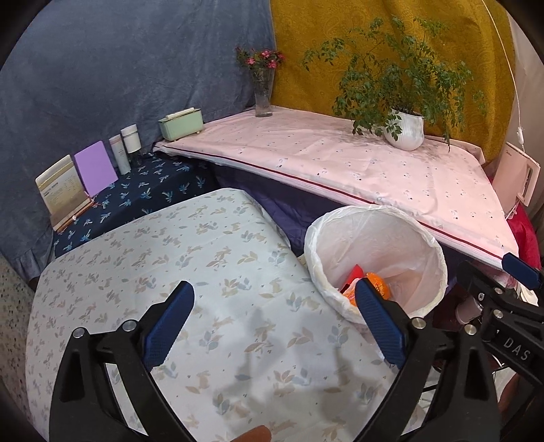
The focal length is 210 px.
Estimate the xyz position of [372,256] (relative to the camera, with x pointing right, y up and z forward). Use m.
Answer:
(0.235, -0.084, 0.447)

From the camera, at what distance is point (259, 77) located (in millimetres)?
927

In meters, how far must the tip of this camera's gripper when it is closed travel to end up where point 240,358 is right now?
0.16

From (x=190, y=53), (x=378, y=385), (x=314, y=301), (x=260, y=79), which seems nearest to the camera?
(x=378, y=385)

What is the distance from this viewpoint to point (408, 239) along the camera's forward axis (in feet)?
1.18

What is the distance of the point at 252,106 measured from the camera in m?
1.22

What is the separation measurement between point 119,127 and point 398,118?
115.4cm

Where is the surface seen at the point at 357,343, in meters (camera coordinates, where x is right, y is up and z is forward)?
(0.104, -0.151, 0.209)

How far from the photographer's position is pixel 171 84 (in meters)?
0.78

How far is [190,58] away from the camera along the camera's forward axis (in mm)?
760

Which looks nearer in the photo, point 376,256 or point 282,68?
point 376,256

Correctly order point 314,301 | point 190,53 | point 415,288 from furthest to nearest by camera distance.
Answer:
point 190,53, point 415,288, point 314,301

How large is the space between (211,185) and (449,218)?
0.85 meters

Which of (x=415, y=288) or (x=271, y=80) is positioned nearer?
(x=415, y=288)

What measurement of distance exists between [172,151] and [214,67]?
0.56 metres

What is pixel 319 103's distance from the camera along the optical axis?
3.299 ft

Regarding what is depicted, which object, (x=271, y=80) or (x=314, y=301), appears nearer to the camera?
(x=314, y=301)

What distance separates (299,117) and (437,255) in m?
0.95

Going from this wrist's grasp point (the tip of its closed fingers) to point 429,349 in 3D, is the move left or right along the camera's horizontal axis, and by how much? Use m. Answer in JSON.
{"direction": "right", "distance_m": 0.055}

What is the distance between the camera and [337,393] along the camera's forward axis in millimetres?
164

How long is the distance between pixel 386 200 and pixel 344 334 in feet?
0.91

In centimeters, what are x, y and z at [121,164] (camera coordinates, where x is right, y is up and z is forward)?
(-70.6, 26.4, 76.6)

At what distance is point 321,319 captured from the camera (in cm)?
23.9

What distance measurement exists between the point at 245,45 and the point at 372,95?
82.2 cm

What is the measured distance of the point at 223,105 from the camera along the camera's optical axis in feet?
3.52

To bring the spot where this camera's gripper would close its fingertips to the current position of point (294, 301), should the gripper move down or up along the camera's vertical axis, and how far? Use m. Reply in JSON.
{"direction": "down", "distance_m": 0.073}

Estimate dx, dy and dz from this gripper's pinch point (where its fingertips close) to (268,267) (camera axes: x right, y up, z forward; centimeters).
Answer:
(-0.6, -3.8, 18.6)
